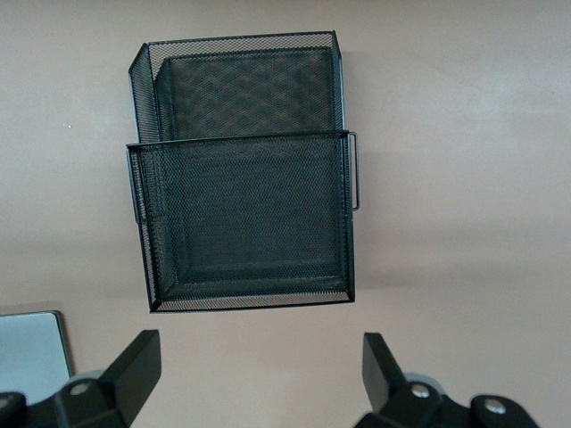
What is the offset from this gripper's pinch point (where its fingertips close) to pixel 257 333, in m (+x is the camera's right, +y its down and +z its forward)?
(-0.040, 0.139, 0.413)

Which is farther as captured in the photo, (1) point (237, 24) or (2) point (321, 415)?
(2) point (321, 415)

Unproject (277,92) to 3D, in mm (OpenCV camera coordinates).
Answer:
(-16, -183, 511)

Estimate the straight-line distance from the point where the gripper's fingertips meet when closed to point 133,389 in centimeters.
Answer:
6.1

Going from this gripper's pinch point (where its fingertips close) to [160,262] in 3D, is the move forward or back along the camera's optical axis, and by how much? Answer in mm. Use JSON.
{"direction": "forward", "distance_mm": 269}

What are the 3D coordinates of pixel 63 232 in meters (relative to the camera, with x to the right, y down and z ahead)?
(-0.361, 0.027, 0.552)

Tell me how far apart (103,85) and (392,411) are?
0.576m

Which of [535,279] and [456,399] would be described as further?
[456,399]

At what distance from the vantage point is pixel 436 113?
20.26 inches

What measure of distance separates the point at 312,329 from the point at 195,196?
0.289 meters

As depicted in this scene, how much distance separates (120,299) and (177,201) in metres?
0.197

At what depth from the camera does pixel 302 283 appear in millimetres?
468

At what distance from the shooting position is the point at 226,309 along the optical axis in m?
0.403

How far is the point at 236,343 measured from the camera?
0.581 m

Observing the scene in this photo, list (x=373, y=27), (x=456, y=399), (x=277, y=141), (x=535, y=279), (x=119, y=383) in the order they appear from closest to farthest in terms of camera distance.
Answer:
1. (x=119, y=383)
2. (x=277, y=141)
3. (x=373, y=27)
4. (x=535, y=279)
5. (x=456, y=399)

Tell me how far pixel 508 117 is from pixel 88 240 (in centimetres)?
68.0

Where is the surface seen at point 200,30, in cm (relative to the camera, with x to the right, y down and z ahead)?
(-12.8, -27.0, 50.1)

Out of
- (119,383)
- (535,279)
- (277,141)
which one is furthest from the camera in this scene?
(535,279)

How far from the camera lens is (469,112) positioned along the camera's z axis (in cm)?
51.4

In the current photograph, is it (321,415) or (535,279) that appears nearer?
(535,279)

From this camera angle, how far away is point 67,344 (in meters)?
0.585

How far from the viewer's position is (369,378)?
0.446 feet

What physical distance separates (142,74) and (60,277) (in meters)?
0.370

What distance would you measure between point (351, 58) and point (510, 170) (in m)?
0.298

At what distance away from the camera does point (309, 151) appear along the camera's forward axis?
1.711ft

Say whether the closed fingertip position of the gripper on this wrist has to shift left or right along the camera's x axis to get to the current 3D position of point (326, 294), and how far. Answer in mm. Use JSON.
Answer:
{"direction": "right", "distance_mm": 57}

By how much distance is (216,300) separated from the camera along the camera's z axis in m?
0.416
